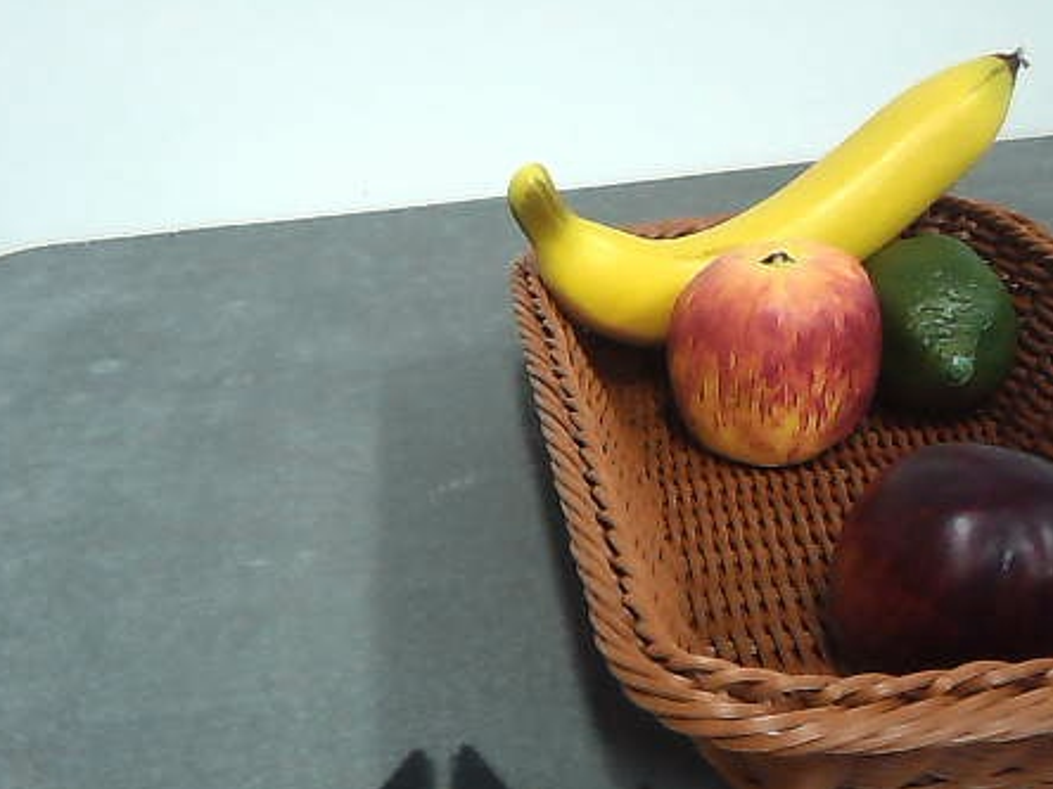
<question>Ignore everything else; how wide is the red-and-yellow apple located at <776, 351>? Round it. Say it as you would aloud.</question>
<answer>seven centimetres</answer>
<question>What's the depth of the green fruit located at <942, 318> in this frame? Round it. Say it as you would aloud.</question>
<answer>thirty-six centimetres</answer>
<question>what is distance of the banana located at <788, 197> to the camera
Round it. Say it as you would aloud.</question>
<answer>forty centimetres</answer>
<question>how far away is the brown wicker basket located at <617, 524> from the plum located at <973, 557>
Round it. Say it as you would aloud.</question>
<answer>eight centimetres</answer>
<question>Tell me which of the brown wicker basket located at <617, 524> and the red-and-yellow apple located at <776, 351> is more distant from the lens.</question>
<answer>the red-and-yellow apple</answer>
